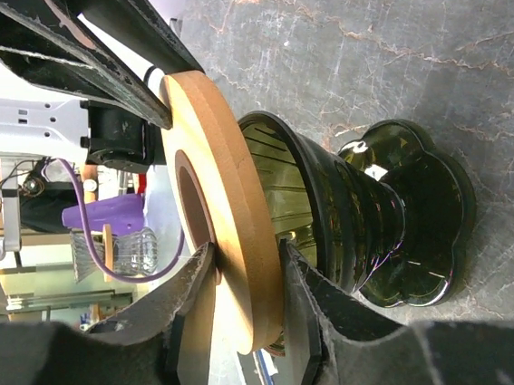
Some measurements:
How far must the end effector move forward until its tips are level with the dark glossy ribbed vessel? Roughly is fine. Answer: Around 3 cm forward.
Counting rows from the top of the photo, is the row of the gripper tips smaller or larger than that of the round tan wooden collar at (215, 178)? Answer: The row number is larger for the gripper tips.
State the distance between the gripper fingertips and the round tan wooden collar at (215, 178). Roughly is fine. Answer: About 4 cm from the round tan wooden collar.
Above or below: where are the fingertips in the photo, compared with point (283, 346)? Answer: The fingertips appear above point (283, 346) in the photo.
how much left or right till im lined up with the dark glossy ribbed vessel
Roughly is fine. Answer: It's 6 cm right.
